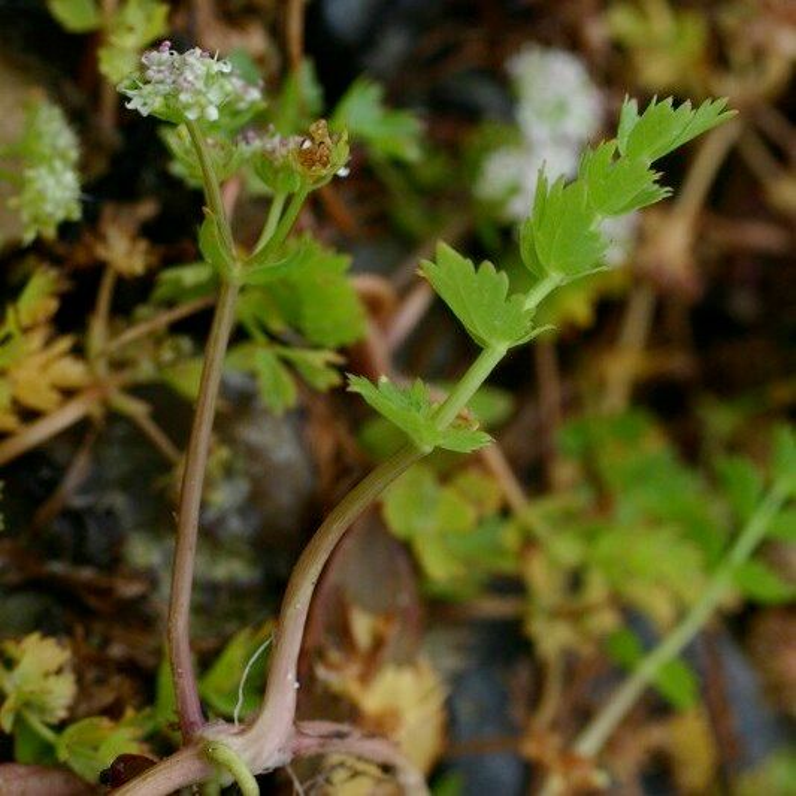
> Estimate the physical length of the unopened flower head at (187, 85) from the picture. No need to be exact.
Maybe 13 millimeters.
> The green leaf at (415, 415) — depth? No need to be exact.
The camera is 160 millimeters from the green leaf at (415, 415).
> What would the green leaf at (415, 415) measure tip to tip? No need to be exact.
Probably 14 millimeters.
